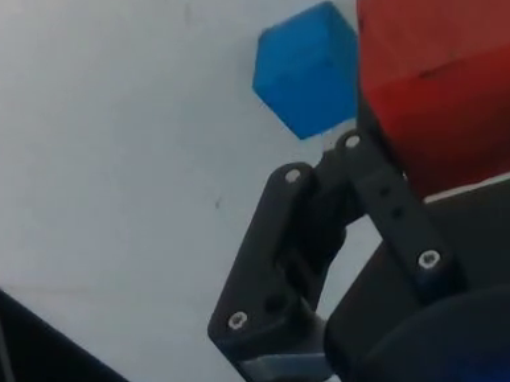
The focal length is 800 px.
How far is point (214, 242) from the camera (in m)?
0.632
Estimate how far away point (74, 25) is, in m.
0.472
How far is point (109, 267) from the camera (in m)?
0.658
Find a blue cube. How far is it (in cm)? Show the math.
Position in the image: (305, 65)
Endpoints: (284, 21), (336, 124)
Size in pixels = sqrt((336 - 284)^2 + (124 - 21)^2) = 115 px
Real size: about 6.6 cm
Distance = focal length * real size / size in pixels = 800 * 6.6 / 115 = 45.9 cm
